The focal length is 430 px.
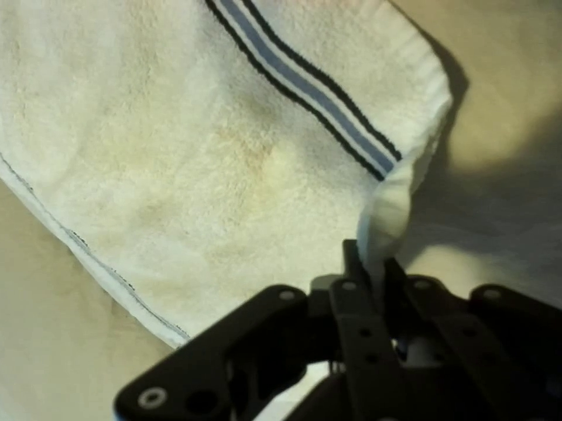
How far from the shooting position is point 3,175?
36.3cm

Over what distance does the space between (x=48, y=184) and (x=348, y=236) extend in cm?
21.6

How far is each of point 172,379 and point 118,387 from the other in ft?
1.487

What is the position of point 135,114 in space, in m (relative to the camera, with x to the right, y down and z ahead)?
(-0.077, -0.051, 0.230)

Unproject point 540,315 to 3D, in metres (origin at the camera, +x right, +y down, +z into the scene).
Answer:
(0.066, 0.027, 0.109)

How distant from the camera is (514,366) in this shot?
0.280 ft

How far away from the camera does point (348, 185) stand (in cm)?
19.3

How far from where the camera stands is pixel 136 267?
0.981 ft

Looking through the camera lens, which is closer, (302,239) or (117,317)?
(302,239)

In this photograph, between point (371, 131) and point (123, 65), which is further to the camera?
point (123, 65)

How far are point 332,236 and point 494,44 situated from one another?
10.5cm

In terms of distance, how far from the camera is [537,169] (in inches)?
6.62

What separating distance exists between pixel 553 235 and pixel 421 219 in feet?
0.173

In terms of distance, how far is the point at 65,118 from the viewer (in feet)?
0.843

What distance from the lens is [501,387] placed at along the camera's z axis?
0.077 metres

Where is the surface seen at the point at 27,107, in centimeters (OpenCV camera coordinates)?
(-15.5, -6.3, 26.7)

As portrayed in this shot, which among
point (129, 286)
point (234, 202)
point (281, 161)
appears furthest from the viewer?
point (129, 286)

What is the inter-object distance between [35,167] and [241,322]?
25.3 centimetres

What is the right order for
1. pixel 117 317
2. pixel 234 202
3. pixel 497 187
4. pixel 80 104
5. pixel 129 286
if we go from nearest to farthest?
pixel 497 187 → pixel 234 202 → pixel 80 104 → pixel 129 286 → pixel 117 317

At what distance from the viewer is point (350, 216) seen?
0.656 ft

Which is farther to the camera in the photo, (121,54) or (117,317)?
(117,317)

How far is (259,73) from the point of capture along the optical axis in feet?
0.616

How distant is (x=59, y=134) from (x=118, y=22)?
0.091 m
